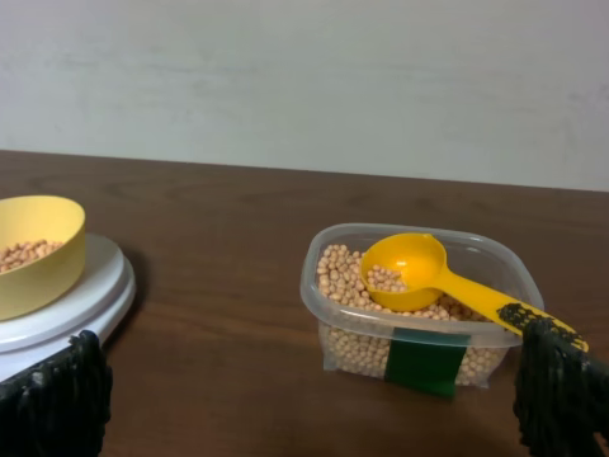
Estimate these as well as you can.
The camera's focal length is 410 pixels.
Operator: As seen in the photo, which lies farther from the camera: the spot at (89, 372) or the spot at (425, 130)?
Robot: the spot at (425, 130)
Operator: Let me know the depth of the spot at (503, 269).
Robot: 12.3 inches
Operator: What distance separates the spot at (459, 93) from the camera?
Robot: 21.7 inches
Operator: By how much does the camera's distance to the spot at (468, 28) exceed its distance to the spot at (248, 300)?
Robot: 5.9 inches
Operator: What depth would a depth sensor at the camera report for the spot at (607, 439)?
Robot: 2.7 inches
Operator: If you measured straight from the spot at (503, 269) to the spot at (89, 372) with a ruler, what would you get?
Robot: 11.8 inches
